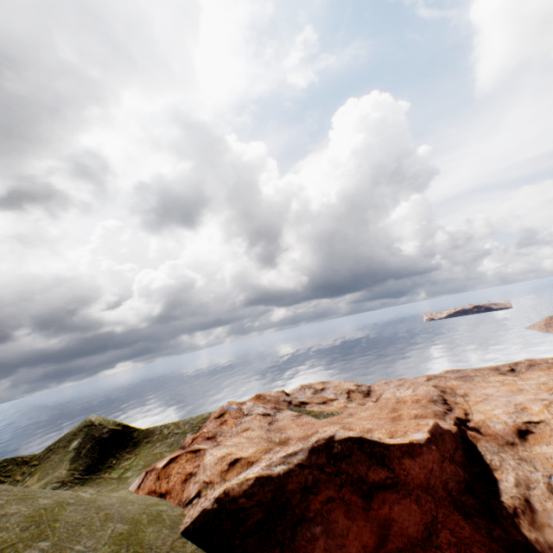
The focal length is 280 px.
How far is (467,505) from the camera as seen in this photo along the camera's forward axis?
18.6m

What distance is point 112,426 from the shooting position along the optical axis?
97.9 ft

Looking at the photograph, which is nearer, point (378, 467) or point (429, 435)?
point (378, 467)

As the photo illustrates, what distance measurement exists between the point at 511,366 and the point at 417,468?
44.7 meters

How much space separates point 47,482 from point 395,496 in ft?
88.5

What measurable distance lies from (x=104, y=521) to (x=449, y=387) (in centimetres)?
4101

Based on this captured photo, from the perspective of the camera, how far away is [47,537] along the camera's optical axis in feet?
33.8

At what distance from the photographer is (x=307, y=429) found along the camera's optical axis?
950 inches

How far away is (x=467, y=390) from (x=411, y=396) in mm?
8618

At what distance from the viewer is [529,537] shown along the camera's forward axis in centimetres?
1703

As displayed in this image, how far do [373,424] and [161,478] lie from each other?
54.9 ft

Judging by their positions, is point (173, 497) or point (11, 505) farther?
point (173, 497)

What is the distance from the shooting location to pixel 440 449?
20984 millimetres

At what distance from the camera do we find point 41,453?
94.3ft

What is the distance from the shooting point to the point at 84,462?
25719 mm

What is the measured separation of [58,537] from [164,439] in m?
20.3

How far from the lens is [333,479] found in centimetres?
1622

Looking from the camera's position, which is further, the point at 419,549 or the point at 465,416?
the point at 465,416

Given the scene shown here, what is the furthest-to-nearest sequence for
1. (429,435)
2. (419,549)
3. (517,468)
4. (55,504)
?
(517,468), (429,435), (419,549), (55,504)

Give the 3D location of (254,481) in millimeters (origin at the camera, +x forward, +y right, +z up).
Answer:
(14938, -1190, -11086)

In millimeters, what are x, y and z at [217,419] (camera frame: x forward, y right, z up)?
(28312, -6061, -14643)

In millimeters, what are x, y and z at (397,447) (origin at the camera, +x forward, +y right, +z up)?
(18000, 7903, -11109)

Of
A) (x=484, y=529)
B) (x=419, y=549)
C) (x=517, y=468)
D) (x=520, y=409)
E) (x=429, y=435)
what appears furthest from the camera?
(x=520, y=409)
